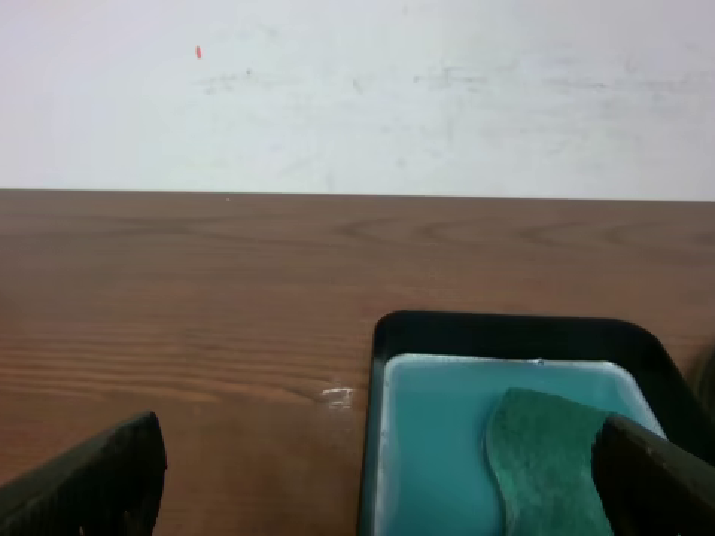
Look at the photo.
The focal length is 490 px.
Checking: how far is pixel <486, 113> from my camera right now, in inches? Approximately 21.8 inches.
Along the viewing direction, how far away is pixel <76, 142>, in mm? Approximately 595 millimetres.
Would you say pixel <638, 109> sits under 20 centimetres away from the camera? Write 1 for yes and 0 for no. 0
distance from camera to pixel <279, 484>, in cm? Approximately 26.8 centimetres.
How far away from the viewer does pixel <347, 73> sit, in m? Approximately 0.542 metres.
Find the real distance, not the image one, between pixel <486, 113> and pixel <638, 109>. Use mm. Approximately 177 millimetres.
